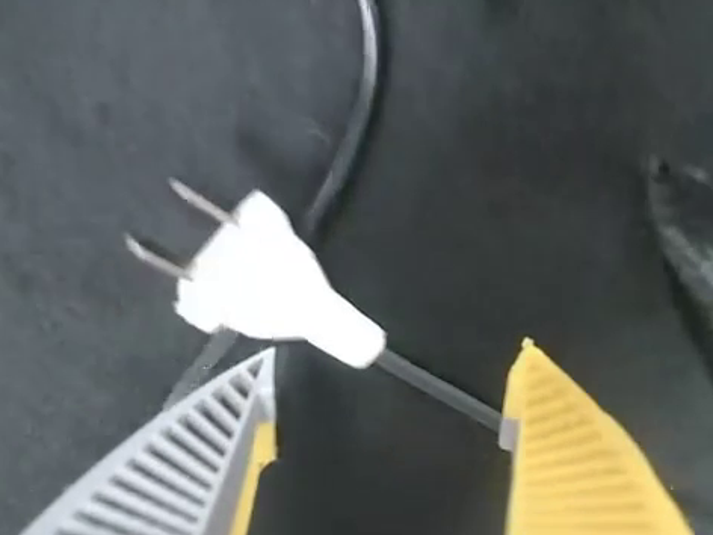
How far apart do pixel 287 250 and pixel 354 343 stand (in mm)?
24

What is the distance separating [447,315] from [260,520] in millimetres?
63

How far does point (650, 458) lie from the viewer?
0.173m

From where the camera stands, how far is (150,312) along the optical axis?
0.449ft

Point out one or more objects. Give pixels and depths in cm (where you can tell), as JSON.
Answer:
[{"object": "cloth", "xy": [2, 138], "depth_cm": 12.3}, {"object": "black cord", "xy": [447, 393]}]

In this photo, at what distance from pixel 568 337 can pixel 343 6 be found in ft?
0.287

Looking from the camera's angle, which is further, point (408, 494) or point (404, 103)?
point (408, 494)

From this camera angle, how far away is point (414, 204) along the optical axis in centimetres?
14.3

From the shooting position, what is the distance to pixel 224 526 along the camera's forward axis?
0.093m

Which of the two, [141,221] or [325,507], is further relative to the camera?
[325,507]

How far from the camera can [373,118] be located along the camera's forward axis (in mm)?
137

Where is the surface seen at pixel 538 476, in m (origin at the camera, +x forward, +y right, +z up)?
(0.094, 0.024, -0.028)

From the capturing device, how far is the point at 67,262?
0.131 metres

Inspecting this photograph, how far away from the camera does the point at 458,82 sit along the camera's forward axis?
0.139 m

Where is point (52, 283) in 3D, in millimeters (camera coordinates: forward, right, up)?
(131, -59, -3)

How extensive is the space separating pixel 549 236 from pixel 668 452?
6.6 cm

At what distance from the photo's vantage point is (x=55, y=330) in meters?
0.134

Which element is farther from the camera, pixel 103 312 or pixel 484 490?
pixel 484 490
